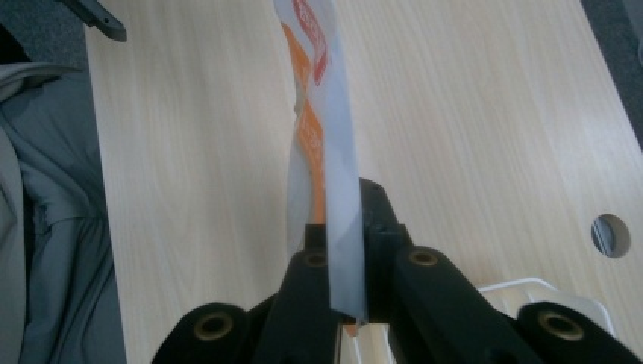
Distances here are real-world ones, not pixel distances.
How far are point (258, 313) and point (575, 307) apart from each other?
0.313 meters

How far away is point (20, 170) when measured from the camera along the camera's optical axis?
1.128 ft

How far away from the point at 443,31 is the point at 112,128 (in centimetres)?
37.8

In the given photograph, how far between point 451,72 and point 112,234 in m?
0.394

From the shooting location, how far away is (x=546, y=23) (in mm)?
406

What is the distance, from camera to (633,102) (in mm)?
1166

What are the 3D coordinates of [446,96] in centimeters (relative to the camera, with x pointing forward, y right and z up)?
(37.3, 14.2, 9.7)

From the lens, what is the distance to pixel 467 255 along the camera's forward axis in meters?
0.341

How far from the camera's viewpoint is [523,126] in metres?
0.377

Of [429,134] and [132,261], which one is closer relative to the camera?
[132,261]

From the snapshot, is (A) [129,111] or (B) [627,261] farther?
(B) [627,261]

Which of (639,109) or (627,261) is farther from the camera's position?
(639,109)

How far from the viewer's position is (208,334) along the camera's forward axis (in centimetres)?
5.5

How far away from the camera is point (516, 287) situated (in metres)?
0.315

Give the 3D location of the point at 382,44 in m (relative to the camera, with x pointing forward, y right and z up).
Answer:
(0.375, 0.071, 0.156)

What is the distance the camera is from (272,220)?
1.069 feet

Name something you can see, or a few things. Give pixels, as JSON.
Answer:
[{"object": "pouch", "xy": [322, 128]}]

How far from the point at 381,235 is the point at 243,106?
0.296 metres
